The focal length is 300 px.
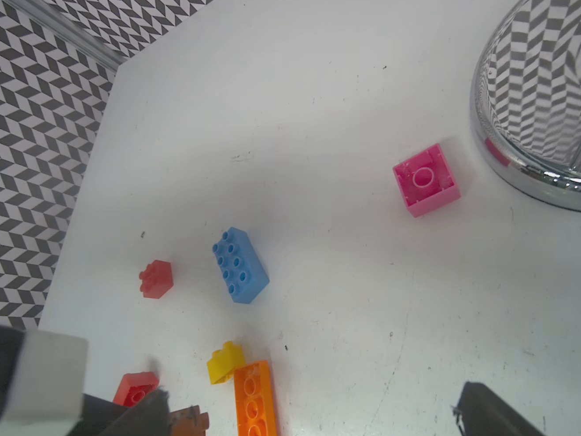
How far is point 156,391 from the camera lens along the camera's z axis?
8.8 cm

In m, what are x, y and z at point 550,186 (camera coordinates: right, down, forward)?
(0.134, -0.015, 0.152)

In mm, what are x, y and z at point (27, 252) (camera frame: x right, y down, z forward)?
(-516, 65, 583)

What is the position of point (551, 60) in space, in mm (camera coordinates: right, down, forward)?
(141, -80, 161)

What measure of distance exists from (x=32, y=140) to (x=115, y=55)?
0.804 feet

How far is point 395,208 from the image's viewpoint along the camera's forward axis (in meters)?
0.210

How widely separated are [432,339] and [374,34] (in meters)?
0.238

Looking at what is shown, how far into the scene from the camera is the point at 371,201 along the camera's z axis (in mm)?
223

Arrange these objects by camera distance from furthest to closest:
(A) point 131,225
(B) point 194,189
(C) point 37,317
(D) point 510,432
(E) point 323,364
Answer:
(C) point 37,317, (A) point 131,225, (B) point 194,189, (E) point 323,364, (D) point 510,432

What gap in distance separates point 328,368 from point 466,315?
0.097 m

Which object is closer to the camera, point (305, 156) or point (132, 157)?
point (305, 156)

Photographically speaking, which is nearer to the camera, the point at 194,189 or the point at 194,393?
the point at 194,393

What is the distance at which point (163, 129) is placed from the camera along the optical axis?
450 mm

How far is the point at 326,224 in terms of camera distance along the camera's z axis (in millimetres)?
240

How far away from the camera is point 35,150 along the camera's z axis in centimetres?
60.6

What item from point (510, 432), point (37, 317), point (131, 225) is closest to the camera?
point (510, 432)

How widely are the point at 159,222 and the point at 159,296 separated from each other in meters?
0.094

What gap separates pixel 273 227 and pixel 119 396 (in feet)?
0.772

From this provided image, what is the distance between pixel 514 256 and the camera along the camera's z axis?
0.163 metres

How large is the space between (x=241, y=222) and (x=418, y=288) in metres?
0.175

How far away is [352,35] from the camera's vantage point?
0.282 meters

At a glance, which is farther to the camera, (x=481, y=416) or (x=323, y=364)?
(x=323, y=364)

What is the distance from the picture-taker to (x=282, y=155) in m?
0.290
